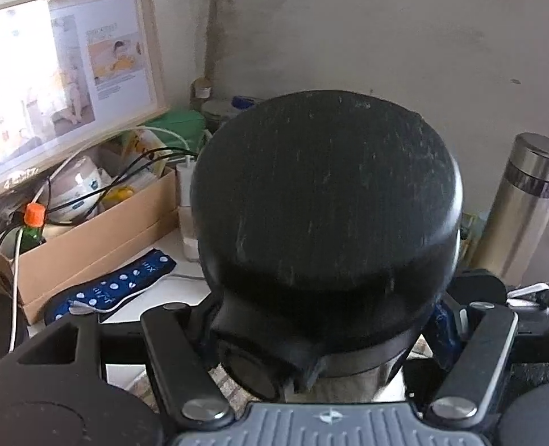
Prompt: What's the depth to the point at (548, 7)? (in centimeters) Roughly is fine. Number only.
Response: 43

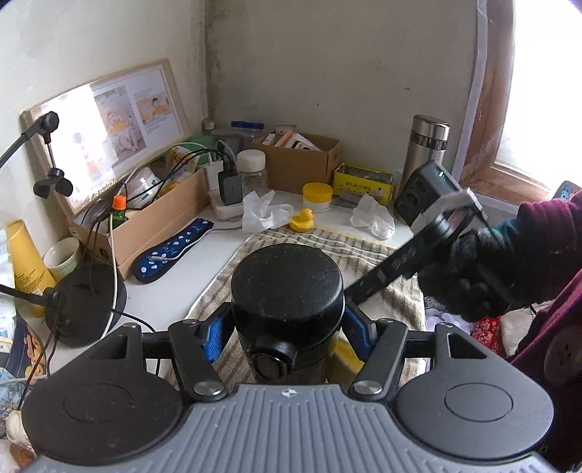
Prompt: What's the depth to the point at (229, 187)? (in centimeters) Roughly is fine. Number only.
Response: 52

